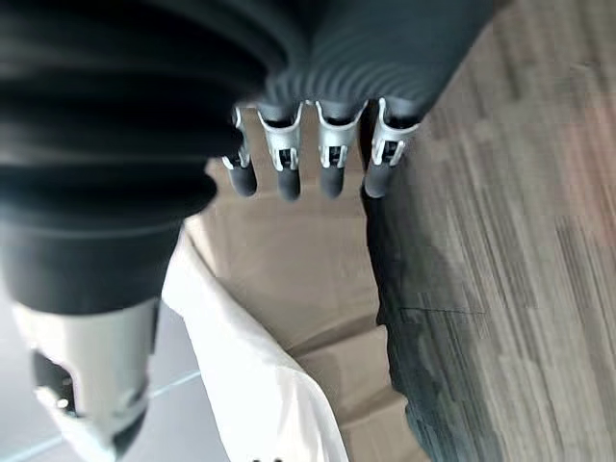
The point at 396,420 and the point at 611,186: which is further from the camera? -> the point at 396,420
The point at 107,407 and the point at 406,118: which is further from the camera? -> the point at 406,118
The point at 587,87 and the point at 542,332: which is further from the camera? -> the point at 542,332
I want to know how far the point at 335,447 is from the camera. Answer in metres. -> 0.612 m
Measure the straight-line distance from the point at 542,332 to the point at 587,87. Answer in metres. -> 0.461 m
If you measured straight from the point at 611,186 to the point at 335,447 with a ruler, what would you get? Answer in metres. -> 0.669 m
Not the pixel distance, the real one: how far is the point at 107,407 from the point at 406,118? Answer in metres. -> 0.122 m
